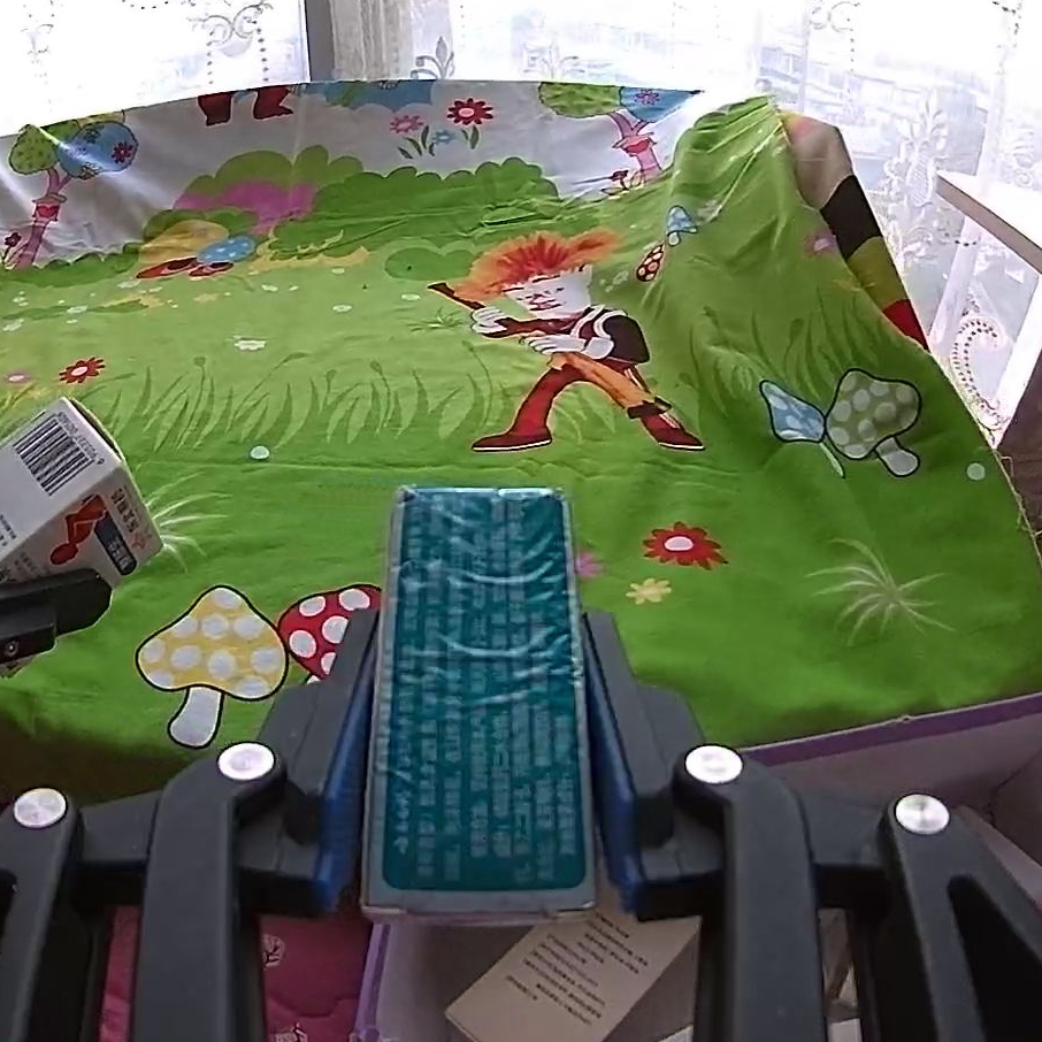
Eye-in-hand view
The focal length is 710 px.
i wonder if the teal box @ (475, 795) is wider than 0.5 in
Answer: Yes
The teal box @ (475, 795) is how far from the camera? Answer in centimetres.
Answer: 8.2 cm
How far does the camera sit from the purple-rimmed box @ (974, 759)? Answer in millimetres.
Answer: 234 mm
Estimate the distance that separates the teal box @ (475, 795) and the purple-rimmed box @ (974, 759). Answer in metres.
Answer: 0.282 m
